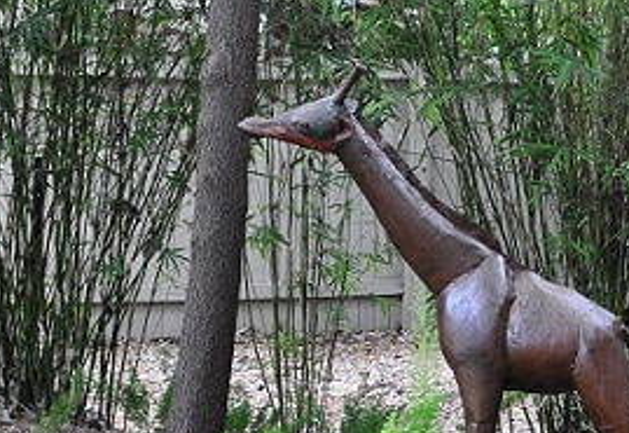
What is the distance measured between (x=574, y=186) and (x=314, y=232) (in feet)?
3.53

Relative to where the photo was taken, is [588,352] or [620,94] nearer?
[588,352]

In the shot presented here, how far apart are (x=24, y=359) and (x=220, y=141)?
1.54 m

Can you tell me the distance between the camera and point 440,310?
8.20ft

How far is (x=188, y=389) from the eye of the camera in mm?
2956

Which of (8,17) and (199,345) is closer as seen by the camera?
(199,345)

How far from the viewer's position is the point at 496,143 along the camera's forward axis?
3408 mm

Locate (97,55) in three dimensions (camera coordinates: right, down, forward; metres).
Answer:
(-0.58, -0.43, 3.88)

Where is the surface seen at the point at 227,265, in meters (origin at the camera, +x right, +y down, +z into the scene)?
(-0.18, 0.10, 2.92)

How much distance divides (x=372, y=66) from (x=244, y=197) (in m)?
0.77

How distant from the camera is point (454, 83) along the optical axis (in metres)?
3.32

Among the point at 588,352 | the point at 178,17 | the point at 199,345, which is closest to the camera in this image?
the point at 588,352

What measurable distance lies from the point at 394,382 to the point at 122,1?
2.70 meters

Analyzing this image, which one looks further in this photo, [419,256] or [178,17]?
[178,17]

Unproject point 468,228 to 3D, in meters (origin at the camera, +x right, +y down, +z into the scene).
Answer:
(0.27, 0.02, 2.54)

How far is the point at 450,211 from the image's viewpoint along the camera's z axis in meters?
2.54

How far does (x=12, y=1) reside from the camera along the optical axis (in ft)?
12.4

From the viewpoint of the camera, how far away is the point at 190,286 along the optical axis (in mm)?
2934

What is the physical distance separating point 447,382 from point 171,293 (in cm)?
162

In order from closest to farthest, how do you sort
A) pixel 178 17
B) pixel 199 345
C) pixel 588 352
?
pixel 588 352
pixel 199 345
pixel 178 17

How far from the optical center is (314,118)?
2498mm

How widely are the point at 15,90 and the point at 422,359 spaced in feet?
5.76

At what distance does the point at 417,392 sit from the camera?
9.05 feet
